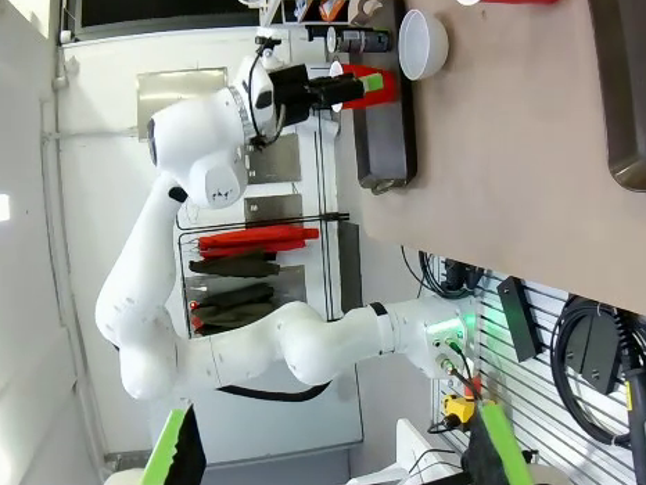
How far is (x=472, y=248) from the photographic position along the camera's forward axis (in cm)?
73.1

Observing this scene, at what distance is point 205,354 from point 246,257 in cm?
347.7

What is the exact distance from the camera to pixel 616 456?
1.967 feet

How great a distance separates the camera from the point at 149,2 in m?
4.447

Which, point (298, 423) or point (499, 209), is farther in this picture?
point (298, 423)

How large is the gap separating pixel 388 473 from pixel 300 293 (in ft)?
10.967

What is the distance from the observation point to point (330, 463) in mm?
4087

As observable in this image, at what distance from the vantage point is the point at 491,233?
2.199ft

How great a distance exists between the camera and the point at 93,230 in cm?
408.2

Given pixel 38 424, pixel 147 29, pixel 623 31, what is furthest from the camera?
pixel 147 29

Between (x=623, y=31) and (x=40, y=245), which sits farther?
(x=40, y=245)

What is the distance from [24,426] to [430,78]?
9.459ft

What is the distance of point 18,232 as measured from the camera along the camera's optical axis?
9.877ft

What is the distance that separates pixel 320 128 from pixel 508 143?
13.671 feet

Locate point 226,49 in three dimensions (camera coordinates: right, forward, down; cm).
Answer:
(-89.9, 444.6, -182.6)

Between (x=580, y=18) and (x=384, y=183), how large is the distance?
1.949 feet

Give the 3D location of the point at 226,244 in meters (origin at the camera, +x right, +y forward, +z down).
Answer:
(-0.824, 4.256, 0.014)

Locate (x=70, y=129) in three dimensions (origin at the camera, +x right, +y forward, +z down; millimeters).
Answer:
(-2271, 4075, -1046)

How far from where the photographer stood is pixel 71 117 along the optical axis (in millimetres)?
4086

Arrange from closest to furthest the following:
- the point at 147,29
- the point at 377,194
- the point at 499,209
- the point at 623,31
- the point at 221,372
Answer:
the point at 623,31 → the point at 499,209 → the point at 221,372 → the point at 377,194 → the point at 147,29

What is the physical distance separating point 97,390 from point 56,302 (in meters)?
0.947

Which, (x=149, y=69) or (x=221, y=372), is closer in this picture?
(x=221, y=372)

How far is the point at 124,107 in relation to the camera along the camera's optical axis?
4203 mm
